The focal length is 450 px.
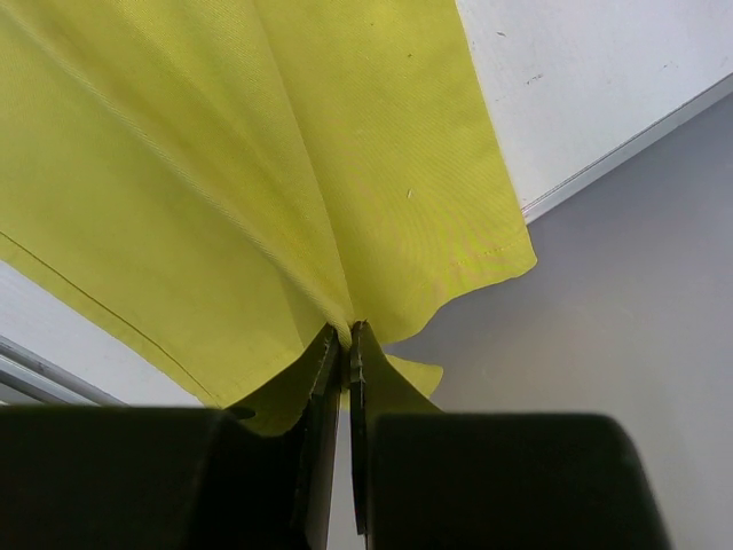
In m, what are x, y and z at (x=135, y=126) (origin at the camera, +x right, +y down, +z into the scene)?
(-0.083, -0.056, 0.160)

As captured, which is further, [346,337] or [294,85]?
[294,85]

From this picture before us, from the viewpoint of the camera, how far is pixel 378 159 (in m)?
0.189

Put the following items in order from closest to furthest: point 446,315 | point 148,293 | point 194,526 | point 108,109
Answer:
point 194,526
point 108,109
point 148,293
point 446,315

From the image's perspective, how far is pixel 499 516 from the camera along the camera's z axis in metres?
0.029

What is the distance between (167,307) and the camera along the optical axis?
21.4 centimetres

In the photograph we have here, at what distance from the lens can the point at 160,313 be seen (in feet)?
0.709

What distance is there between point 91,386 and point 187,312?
0.276 ft

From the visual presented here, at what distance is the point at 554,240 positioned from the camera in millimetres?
233

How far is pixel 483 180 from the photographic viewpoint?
0.667 feet

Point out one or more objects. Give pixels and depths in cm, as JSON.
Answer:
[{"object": "trousers", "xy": [344, 206], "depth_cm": 19.4}]

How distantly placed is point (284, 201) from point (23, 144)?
99 mm

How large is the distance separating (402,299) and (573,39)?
0.130 m

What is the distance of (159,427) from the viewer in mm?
32

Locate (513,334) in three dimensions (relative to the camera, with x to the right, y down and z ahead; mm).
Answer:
(87, 31, 265)

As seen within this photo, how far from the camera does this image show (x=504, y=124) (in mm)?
191

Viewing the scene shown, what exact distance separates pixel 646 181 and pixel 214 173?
205mm

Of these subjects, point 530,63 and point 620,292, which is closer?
point 530,63
